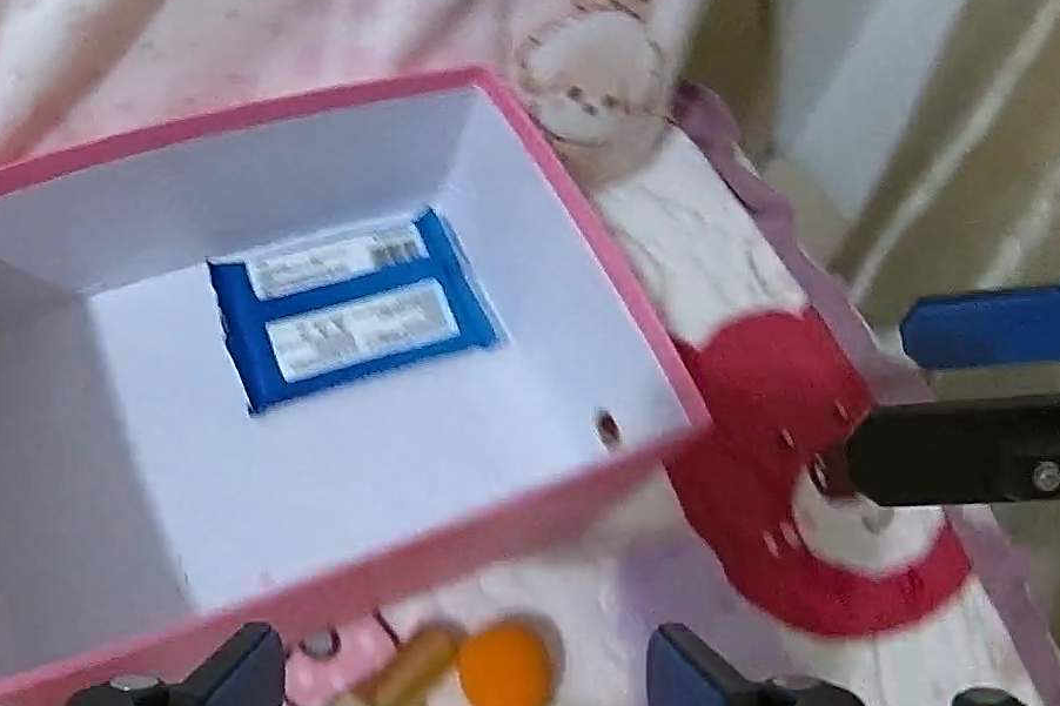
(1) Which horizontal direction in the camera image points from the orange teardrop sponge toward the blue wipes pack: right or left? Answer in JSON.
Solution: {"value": "left"}
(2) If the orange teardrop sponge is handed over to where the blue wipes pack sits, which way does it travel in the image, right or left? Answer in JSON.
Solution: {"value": "left"}
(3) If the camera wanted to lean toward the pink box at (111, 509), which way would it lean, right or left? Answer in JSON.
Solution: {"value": "left"}
